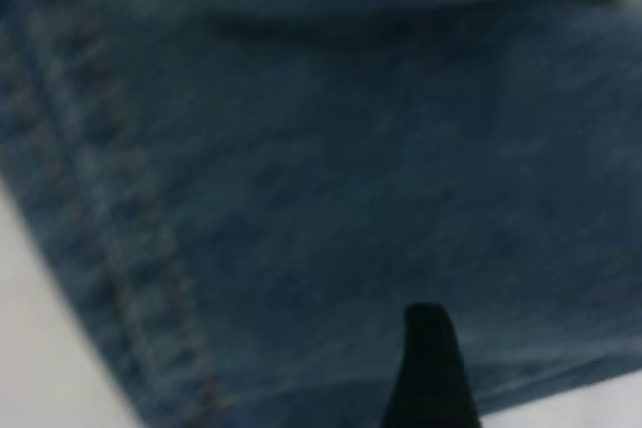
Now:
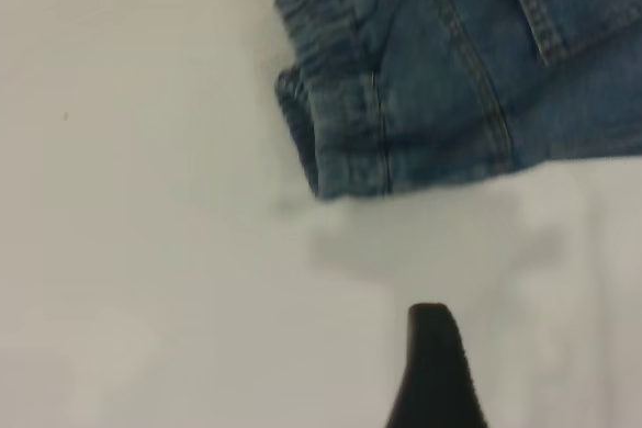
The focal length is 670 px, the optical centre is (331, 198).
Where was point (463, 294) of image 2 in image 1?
out of view
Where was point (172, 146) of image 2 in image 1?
out of view
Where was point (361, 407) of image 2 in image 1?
out of view
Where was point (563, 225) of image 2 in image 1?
out of view
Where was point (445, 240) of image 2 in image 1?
out of view
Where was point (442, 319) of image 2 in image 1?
on the gripper
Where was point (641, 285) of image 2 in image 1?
out of view
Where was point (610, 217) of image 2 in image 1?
out of view
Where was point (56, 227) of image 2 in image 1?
out of view
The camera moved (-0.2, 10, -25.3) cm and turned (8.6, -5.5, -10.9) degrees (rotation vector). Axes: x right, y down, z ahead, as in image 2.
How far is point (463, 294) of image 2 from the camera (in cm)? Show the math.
In image 1: out of view, so can't triangulate
Estimated depth ≈ 39.9 cm
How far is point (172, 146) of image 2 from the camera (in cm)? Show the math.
In image 1: out of view, so can't triangulate
Estimated depth ≈ 41.9 cm
